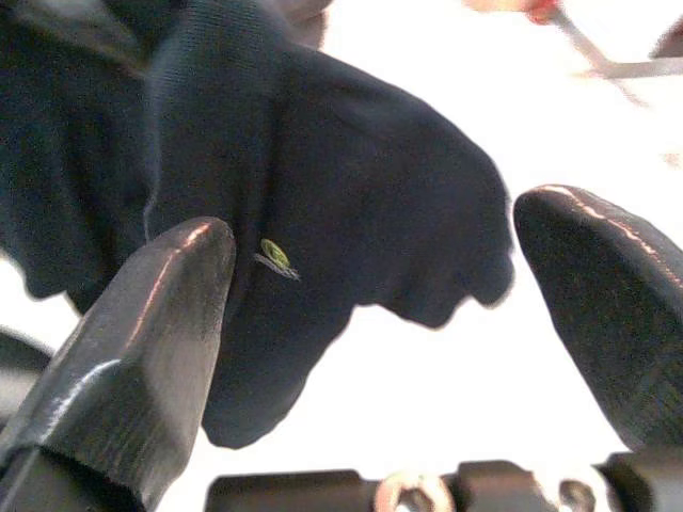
Please tell me the depth of the surface at (589,236) as seen from the camera.
[A] 0.05 metres [B] 0.08 metres
=> [B] 0.08 metres
depth of the surface at (583,235)
[A] 0.16 metres [B] 0.08 metres [C] 0.32 metres
=> [B] 0.08 metres
What's the distance from my viewpoint to the surface at (557,318)?
[A] 0.09 metres [B] 0.19 metres [C] 0.81 metres [D] 0.39 metres
=> [A] 0.09 metres
If I'm looking through this camera, how far away is the surface at (582,194)?
[A] 0.09 metres [B] 0.14 metres [C] 0.05 metres [D] 0.03 metres
=> [A] 0.09 metres
The surface at (582,194) and the surface at (180,319): distance?
[A] 0.06 metres [B] 0.04 metres [C] 0.03 metres [D] 0.08 metres
=> [D] 0.08 metres
Give me the range from the camera to the surface at (180,319).
[A] 0.20 metres [B] 0.12 metres [C] 0.07 metres
=> [C] 0.07 metres
distance camera the surface at (576,195)
[A] 0.17 metres [B] 0.04 metres [C] 0.08 metres [D] 0.02 metres
=> [C] 0.08 metres
Distance of the surface at (157,432) from the lens?
[A] 0.04 metres [B] 0.06 metres
=> [B] 0.06 metres
